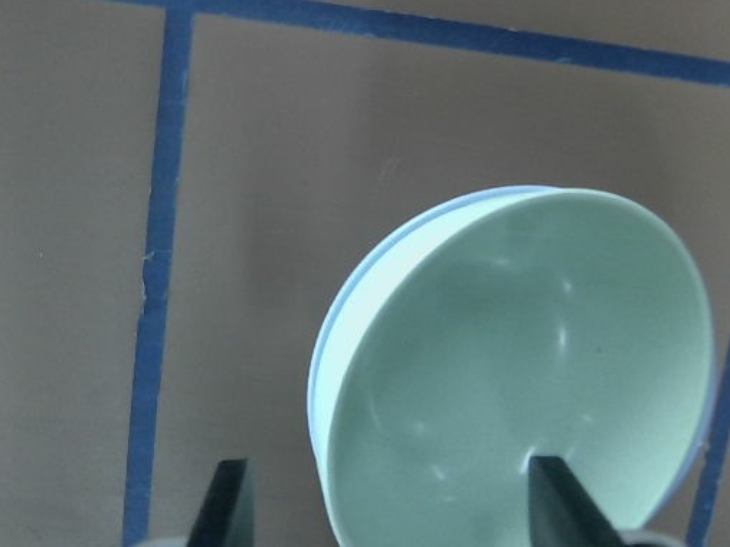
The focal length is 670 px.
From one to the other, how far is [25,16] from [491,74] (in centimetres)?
16.8

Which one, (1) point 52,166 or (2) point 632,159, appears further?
(2) point 632,159

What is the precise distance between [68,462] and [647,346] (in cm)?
22.0

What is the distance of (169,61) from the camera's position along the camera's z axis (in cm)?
23.3

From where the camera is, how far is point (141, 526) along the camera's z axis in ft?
0.877

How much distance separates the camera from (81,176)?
0.237 m

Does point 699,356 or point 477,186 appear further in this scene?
point 477,186

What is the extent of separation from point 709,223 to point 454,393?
0.411ft

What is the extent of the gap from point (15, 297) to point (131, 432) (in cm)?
6.8

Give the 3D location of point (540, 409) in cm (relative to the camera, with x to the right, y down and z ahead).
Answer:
(6.8, 5.3, 26.4)

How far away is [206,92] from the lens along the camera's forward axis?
9.34 inches

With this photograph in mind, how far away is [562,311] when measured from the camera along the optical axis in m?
0.256

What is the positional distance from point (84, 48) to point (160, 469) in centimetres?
16.2

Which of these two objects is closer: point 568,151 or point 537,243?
point 537,243

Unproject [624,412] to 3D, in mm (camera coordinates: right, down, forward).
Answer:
(94, 50, 247)

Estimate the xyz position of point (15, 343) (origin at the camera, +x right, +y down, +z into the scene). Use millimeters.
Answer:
(-131, 26, 246)

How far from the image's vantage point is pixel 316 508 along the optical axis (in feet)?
0.906

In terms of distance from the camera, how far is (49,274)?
242mm

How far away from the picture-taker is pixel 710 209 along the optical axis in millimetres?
274

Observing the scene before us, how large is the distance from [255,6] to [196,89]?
36 mm

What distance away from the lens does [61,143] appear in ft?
0.767
